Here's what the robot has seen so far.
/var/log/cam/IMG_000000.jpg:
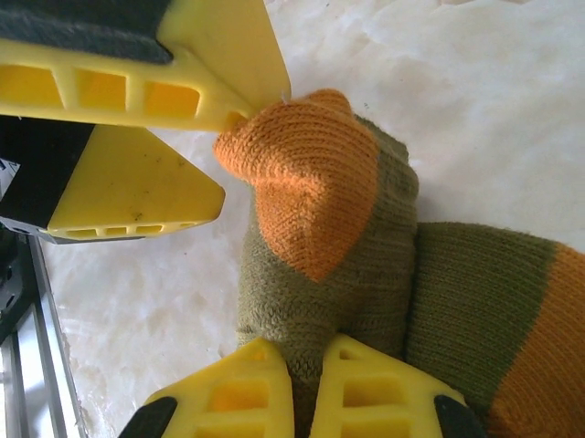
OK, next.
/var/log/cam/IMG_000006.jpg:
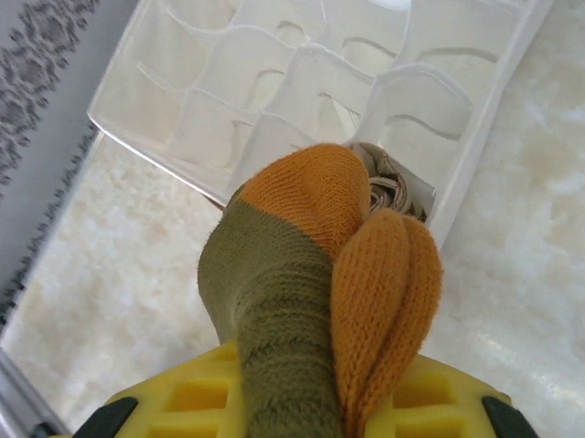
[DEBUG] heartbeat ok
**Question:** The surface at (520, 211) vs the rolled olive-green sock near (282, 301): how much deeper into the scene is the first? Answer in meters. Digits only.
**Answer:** 0.217

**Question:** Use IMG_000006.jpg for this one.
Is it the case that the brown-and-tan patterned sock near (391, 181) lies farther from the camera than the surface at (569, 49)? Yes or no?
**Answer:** No.

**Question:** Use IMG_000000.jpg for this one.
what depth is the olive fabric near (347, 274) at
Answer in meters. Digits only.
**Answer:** 0.084

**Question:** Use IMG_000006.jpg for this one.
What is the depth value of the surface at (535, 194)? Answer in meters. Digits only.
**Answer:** 0.284

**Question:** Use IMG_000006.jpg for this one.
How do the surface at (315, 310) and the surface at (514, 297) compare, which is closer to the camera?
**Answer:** surface at (315, 310)

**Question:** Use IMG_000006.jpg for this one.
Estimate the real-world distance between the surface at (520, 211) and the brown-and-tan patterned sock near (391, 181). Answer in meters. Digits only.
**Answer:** 0.133

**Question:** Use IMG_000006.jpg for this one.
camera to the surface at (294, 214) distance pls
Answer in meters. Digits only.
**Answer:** 0.087

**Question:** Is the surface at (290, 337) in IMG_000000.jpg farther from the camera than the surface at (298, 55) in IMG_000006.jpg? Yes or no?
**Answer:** No.

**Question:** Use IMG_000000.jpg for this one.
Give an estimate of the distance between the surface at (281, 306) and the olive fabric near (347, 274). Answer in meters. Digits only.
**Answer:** 0.017

